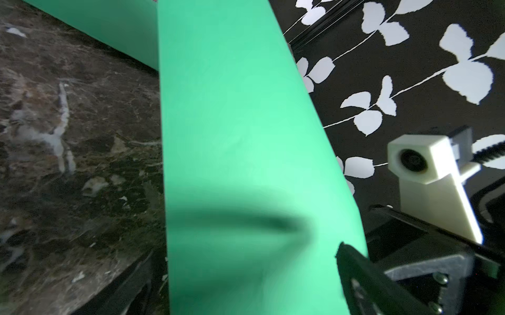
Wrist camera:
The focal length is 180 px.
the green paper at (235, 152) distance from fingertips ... 53 mm.
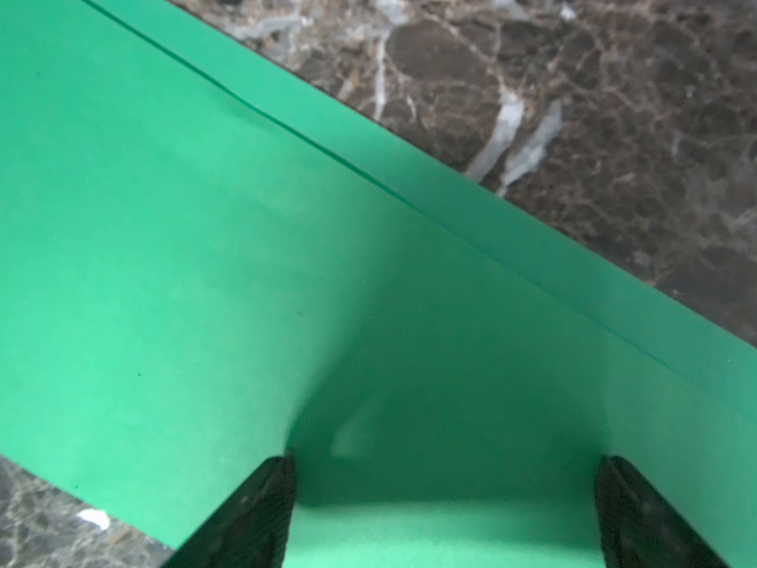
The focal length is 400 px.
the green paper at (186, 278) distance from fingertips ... 75 mm.
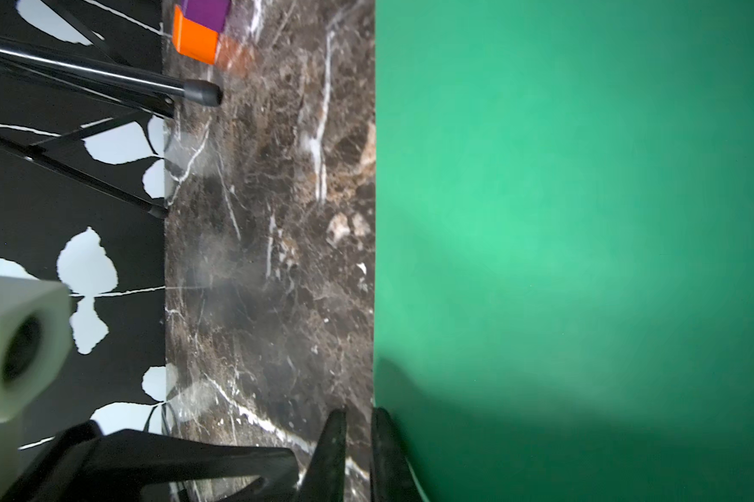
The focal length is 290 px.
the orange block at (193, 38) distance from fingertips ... 291 mm.
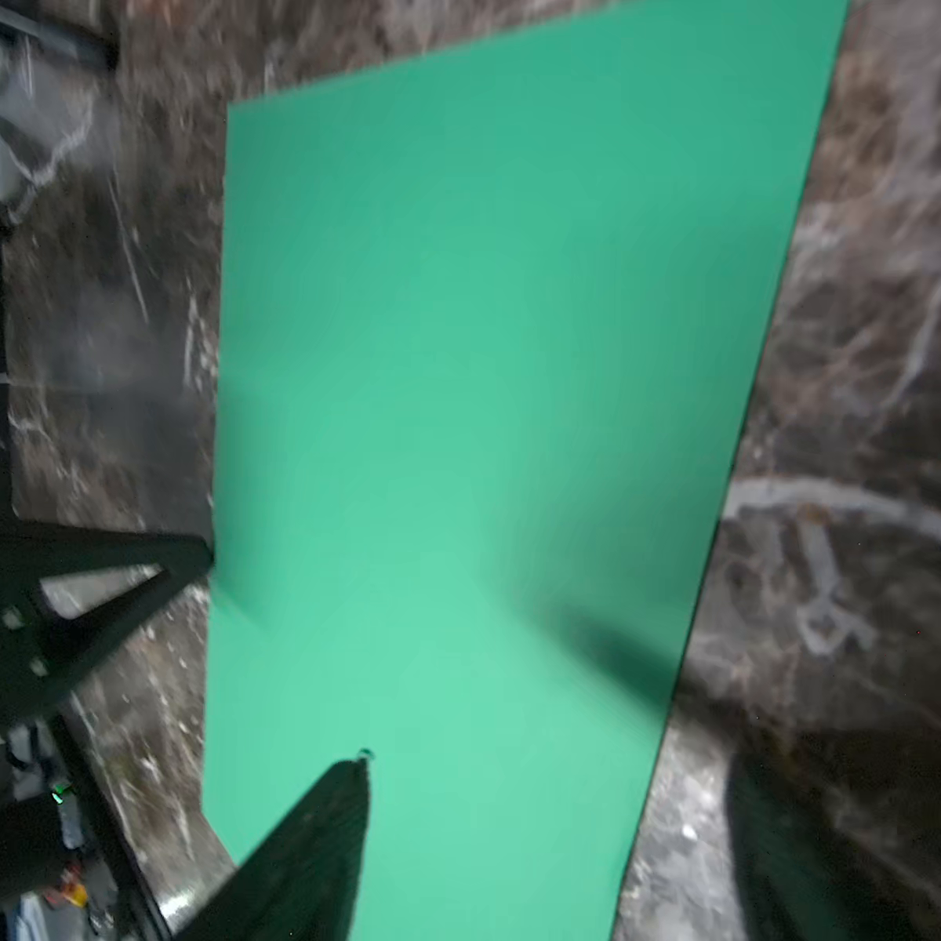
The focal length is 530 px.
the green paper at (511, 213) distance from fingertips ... 110 mm.
